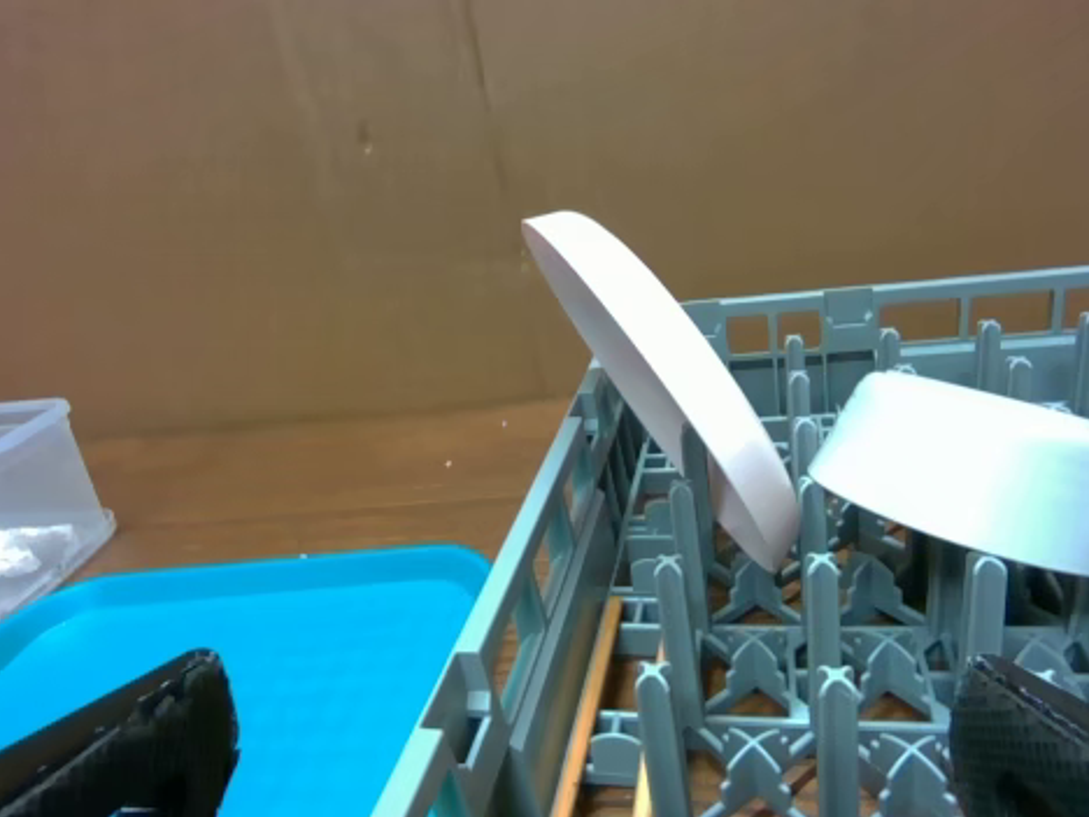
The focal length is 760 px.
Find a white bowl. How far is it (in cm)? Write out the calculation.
Pixel: (985, 469)
Edge pixels: (963, 544), (1002, 398)
Size in the image = sqrt((1002 - 963)^2 + (544 - 398)^2) = 151 px
Actual size ≈ 5.2 cm
Depth = focal length * actual size / size in the image = 760 * 5.2 / 151 = 26.2 cm
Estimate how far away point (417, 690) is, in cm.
35.7
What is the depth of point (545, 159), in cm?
56.7
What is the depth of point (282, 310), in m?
0.648
